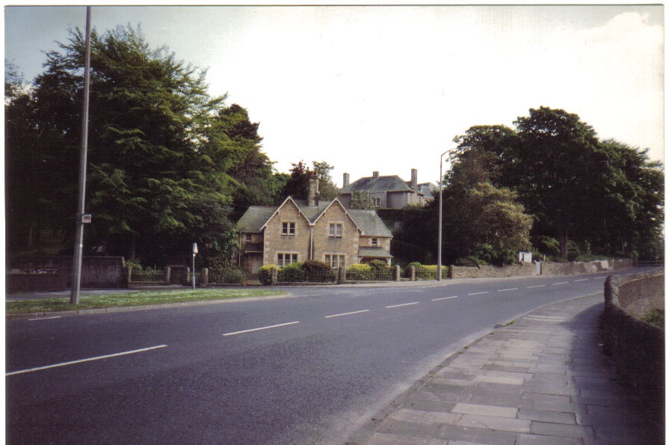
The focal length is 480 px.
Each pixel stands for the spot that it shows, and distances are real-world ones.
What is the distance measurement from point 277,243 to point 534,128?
25.1 m

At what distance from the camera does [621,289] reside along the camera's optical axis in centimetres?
1463

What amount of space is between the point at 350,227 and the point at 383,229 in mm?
5219

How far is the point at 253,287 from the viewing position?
30.9 m

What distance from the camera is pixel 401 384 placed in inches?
259

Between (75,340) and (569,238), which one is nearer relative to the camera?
(75,340)

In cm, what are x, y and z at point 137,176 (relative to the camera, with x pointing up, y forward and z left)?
(216, 2238, 916)

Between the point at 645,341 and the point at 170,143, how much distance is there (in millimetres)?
20738

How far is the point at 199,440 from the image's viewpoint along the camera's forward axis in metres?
4.29

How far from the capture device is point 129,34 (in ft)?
34.2

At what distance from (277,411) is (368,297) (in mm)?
16533

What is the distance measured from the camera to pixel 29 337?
9055mm

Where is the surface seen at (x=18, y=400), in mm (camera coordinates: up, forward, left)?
(-1949, 5258, 3464)

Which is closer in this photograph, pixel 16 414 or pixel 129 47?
pixel 16 414

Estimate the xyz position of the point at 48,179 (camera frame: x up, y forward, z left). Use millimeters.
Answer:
(1156, 12797, 7633)

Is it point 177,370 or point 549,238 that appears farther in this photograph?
point 549,238

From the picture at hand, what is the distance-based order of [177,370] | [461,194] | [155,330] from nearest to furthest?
[177,370], [155,330], [461,194]

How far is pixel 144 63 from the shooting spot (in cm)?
1803

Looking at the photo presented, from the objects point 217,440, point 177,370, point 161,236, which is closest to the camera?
point 217,440

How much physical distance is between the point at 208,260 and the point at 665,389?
35.8m

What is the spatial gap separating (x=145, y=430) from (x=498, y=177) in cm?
4912

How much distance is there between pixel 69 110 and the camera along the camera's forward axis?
16266mm

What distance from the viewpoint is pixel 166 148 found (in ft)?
71.7
